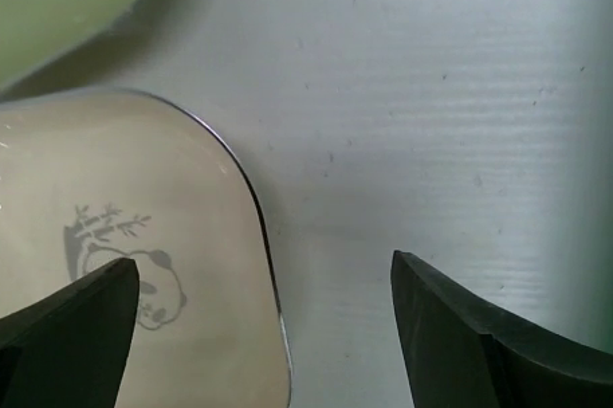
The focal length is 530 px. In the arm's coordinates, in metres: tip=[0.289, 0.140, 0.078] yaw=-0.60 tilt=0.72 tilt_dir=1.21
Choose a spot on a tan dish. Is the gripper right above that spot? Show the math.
Tan dish: at (14, 200)
Spot straight below the gripper: (296, 227)
Error right in the picture ≈ -0.117 m
Error up in the picture ≈ 0.008 m
Picture right, in the arm's axes = (cos(yaw), sin(yaw)) = (cos(-0.60), sin(-0.60)) = (0.825, -0.565)
Picture up, in the arm's axes = (-sin(yaw), cos(yaw)) = (0.565, 0.825)
Move = error right × picture right + error up × picture up = -0.117 × (0.825, -0.565) + 0.008 × (0.565, 0.825) = (-0.092, 0.073) m
Goal = tip + move = (0.289, 0.140) + (-0.092, 0.073) = (0.197, 0.213) m
Distance to move = √((-0.092)² + 0.073²) = 0.117 m
Lined up (within 0.02 m)? 0.117 ≥ 0.02, so no
